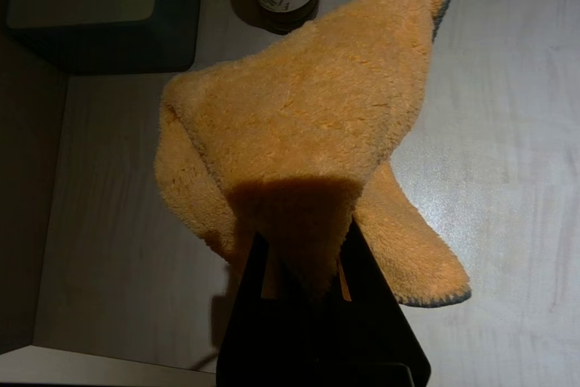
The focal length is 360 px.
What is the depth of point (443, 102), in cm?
35.1
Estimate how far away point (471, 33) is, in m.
0.354
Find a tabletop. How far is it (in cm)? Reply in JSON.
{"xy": [525, 167], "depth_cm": 33.2}
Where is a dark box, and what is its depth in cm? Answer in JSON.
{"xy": [102, 33], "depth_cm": 33.8}
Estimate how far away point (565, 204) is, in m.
0.322
